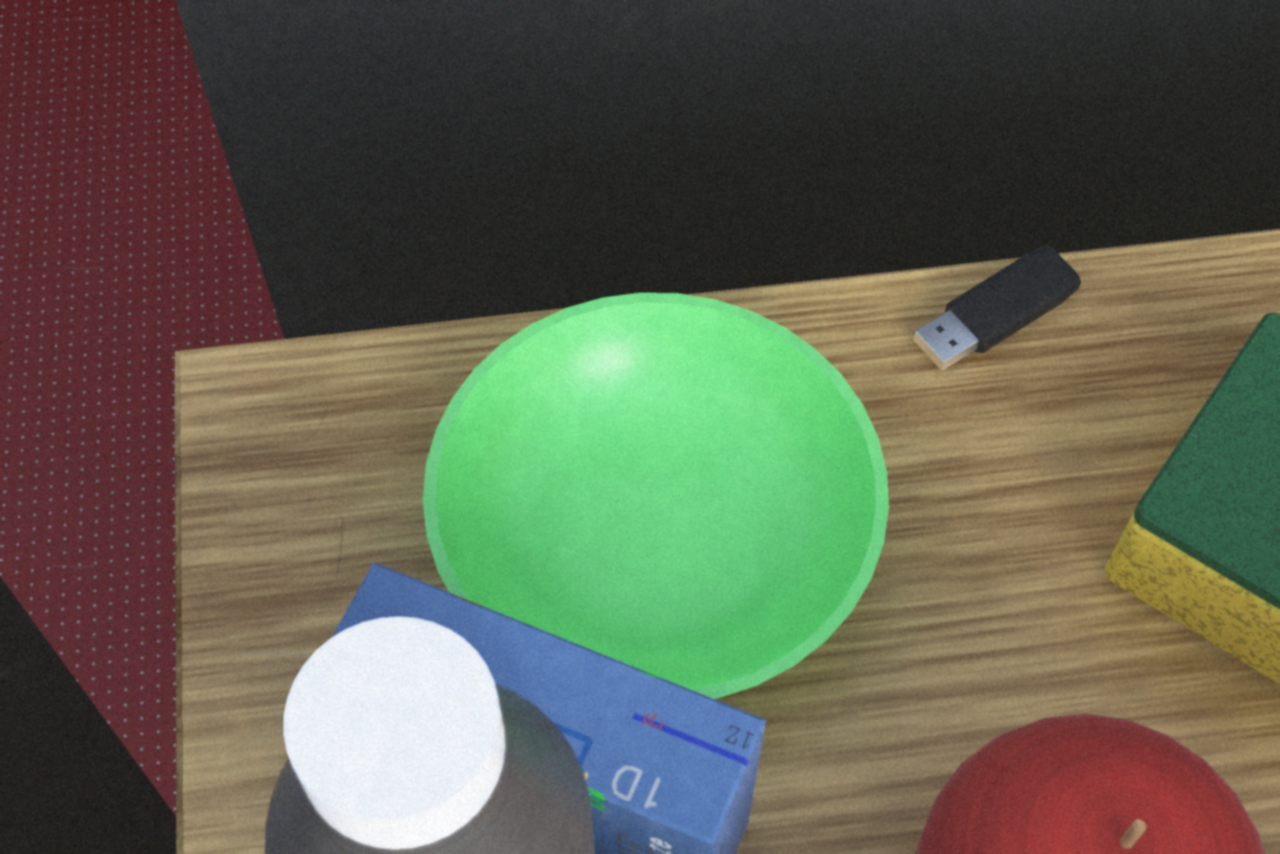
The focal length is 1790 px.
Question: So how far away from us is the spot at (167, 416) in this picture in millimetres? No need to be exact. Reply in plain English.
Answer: The camera is 1458 millimeters from the spot at (167, 416).

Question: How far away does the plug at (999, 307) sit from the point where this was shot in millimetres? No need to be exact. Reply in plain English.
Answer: The depth is 473 millimeters.

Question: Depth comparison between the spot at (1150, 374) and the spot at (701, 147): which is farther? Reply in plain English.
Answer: The spot at (701, 147) is further.

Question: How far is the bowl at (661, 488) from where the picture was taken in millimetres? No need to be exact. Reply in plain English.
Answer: The camera is 451 millimeters from the bowl at (661, 488).

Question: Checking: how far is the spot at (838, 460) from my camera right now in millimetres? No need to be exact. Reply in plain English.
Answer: 440 millimeters.

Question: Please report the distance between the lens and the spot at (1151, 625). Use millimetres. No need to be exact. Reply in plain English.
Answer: It's about 437 millimeters away.

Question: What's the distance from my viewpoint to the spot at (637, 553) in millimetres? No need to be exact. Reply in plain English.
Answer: Maybe 442 millimeters.

